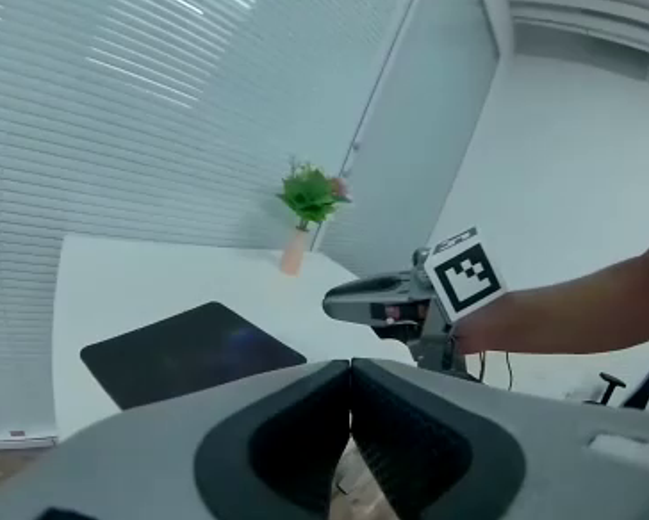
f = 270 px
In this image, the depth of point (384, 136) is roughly 40.6 in.
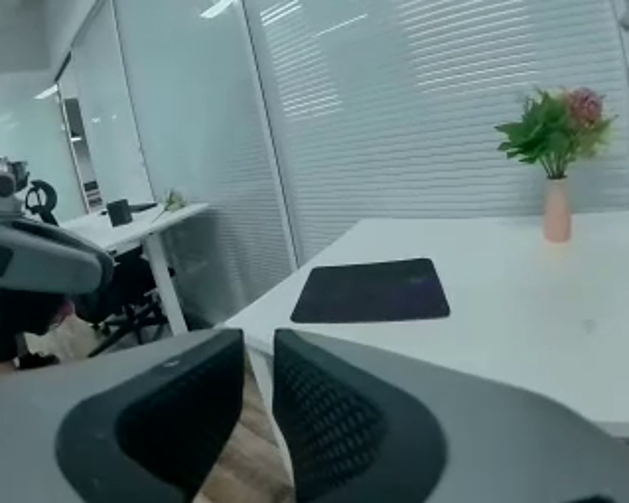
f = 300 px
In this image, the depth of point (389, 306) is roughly 20.9 in.
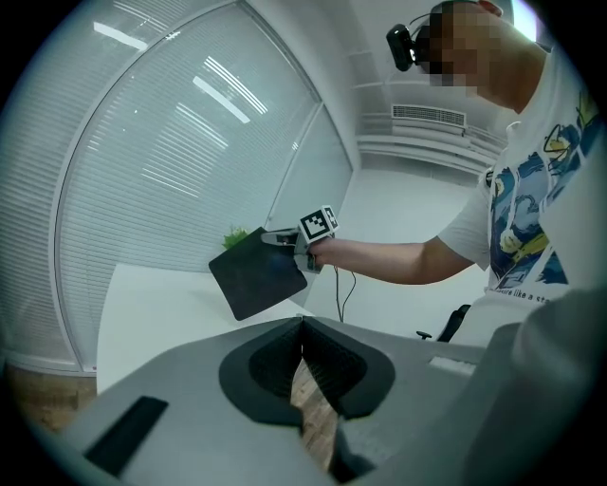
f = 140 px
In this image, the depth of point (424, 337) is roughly 45.4 in.
